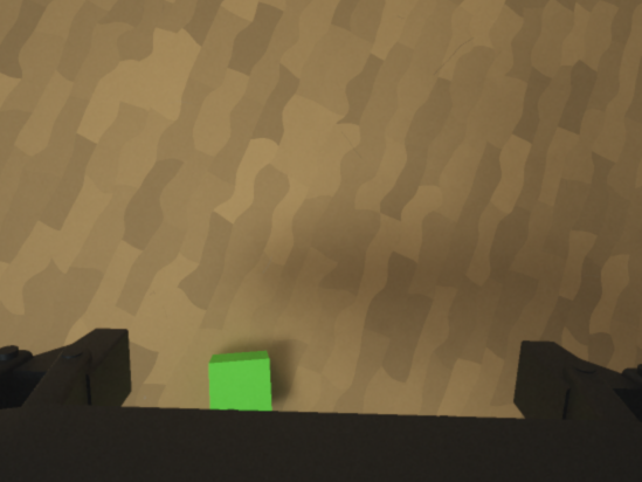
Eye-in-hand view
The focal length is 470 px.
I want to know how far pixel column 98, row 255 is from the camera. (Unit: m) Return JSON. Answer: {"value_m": 0.247}
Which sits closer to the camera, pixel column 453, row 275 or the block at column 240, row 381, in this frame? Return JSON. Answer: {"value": "block at column 240, row 381"}
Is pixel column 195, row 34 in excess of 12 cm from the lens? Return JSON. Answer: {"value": true}
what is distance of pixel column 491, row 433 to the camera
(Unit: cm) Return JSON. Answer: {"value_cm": 6.7}
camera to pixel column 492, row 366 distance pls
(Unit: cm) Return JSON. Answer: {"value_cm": 27.6}
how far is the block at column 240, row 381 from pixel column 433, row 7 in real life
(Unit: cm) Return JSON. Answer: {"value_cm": 24.6}
